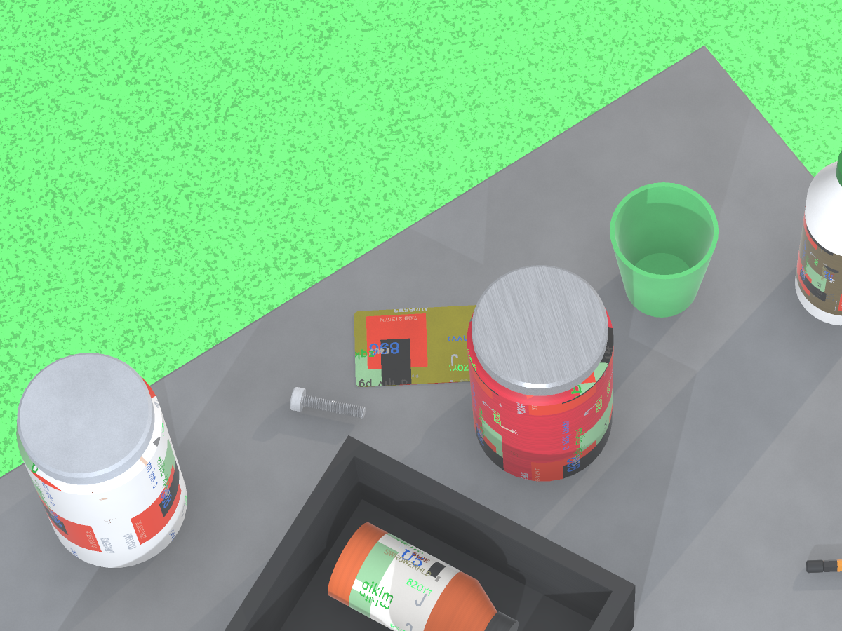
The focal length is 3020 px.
Prompt: Ignore everything else; how wide is the jar at (101, 460)? Tell me briefly.
Response: Somewhere near 9 centimeters.

Prompt: What distance is there between the jar at (101, 460) and the card at (412, 345)? Tell me briefly.
Response: 27 centimeters

